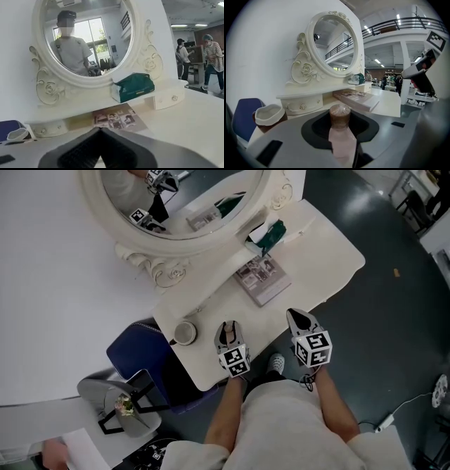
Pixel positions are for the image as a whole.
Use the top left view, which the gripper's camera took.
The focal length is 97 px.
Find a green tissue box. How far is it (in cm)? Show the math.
Pixel: (132, 86)
Edges: (127, 76), (135, 98)
Apparent span = √((135 - 127)² + (98 - 76)²) = 23 px
Actual span ≈ 8.3 cm
Distance = focal length · actual span / apparent span = 97 · 8.3 / 23 = 35.0 cm
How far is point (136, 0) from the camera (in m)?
0.410
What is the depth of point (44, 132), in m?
0.329
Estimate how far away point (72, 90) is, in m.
0.445
